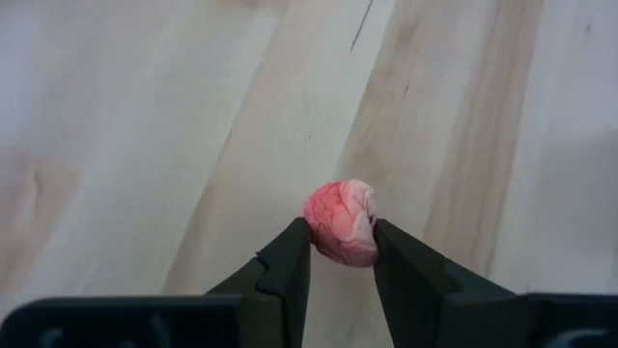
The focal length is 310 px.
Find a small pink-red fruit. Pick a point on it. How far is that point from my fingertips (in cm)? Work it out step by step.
Where the fingertips would meet: at (340, 231), depth ~ 11.0 cm
Small pink-red fruit: at (343, 222), depth ~ 10.0 cm
Forward = object depth - fingertip depth = 10.0 - 11.0 = -1.0 cm
Right of the fingertips ~ 0.0 cm
Down from the fingertips ~ -0.4 cm
Total distance = sqrt(forward**2 + right**2 + down**2) = sqrt((-1.0)**2 + 0.0**2 + (-0.4)**2) = 1.1 cm
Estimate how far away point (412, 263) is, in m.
0.071
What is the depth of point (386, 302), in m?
0.086
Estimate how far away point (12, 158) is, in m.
0.118
